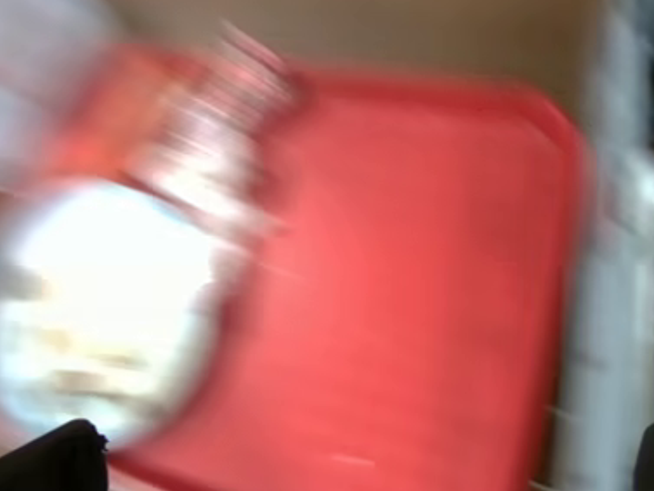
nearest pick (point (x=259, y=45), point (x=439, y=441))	point (x=439, y=441)
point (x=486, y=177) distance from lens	35 centimeters
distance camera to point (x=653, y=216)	26 centimeters
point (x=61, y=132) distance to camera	47 centimeters
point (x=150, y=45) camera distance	47 centimeters
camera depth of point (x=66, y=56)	48 centimeters
